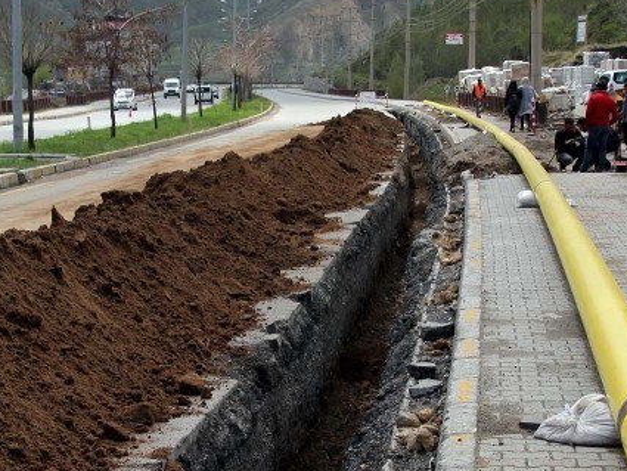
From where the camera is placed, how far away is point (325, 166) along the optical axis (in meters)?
22.4

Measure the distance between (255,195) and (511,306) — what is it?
683cm

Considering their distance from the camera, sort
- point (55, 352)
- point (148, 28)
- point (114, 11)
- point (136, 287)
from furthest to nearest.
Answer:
1. point (148, 28)
2. point (114, 11)
3. point (136, 287)
4. point (55, 352)

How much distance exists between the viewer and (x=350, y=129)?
31503 mm

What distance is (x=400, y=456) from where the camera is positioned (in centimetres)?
743

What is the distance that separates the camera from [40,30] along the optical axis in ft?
133

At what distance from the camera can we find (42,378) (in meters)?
7.53

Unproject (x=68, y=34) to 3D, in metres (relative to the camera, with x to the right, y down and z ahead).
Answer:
(-6.82, -5.57, 39.58)

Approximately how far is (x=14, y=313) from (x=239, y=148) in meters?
27.1

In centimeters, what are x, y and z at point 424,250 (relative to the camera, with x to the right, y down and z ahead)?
(128, 17, 1649)

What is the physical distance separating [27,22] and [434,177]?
1599 centimetres

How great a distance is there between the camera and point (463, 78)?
231ft

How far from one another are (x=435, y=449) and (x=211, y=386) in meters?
1.68

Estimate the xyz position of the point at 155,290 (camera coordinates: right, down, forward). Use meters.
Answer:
(-1.16, 0.40, 10.35)

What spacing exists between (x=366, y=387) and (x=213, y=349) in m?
3.01

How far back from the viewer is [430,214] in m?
22.5

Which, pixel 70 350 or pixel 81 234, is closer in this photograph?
pixel 70 350

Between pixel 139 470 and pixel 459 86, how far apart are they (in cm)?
7128

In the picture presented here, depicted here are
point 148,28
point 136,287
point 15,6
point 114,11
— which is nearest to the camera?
point 136,287

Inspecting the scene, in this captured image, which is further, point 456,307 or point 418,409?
point 456,307

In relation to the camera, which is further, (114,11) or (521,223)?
(114,11)

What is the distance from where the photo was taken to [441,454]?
644 cm

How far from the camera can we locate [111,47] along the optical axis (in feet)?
126
